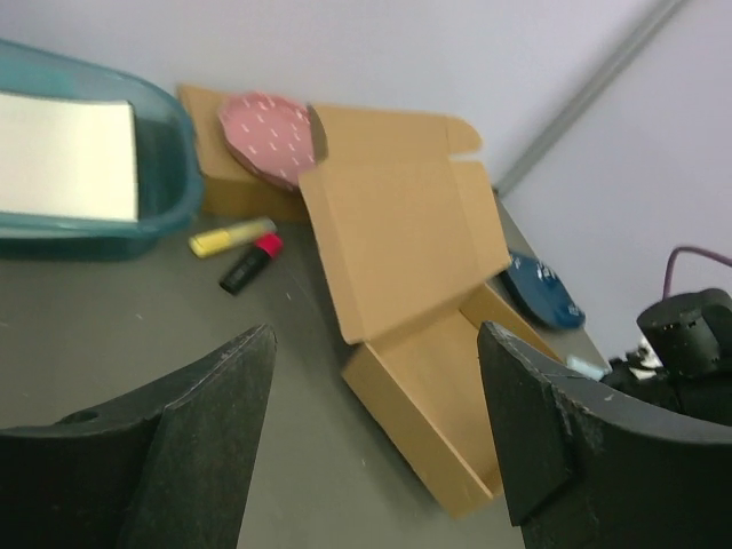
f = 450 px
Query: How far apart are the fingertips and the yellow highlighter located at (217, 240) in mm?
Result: Roughly 426 mm
